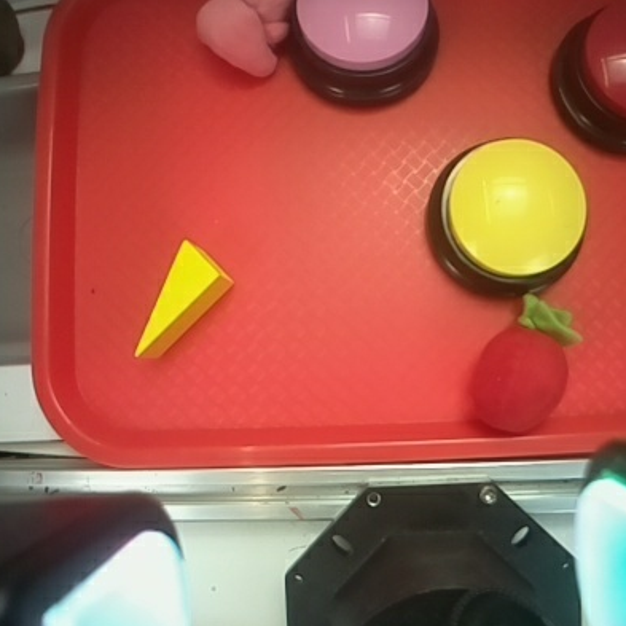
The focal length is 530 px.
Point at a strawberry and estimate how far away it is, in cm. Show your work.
Location: (523, 373)
Opposite edges: (495, 427), (554, 310)
Size in the image = sqrt((554 - 495)**2 + (427 - 310)**2) = 131 px
Physical size ~ 6.7 cm
Distance from the camera = focal length * physical size / size in the image = 530 * 6.7 / 131 = 27.1 cm
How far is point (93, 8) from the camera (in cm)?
30.0
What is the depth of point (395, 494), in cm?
27.0
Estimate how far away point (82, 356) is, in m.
0.291
